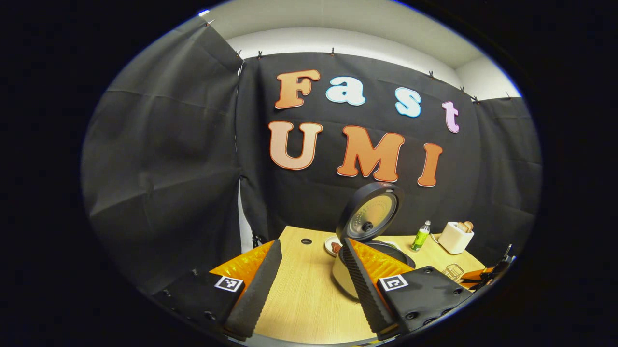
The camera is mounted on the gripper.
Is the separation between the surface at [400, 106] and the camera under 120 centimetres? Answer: yes
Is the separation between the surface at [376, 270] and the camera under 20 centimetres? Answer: yes
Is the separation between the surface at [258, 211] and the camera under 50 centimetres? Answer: no
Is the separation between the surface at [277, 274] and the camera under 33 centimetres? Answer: no
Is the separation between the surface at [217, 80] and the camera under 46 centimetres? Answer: no
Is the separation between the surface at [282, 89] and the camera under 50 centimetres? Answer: no
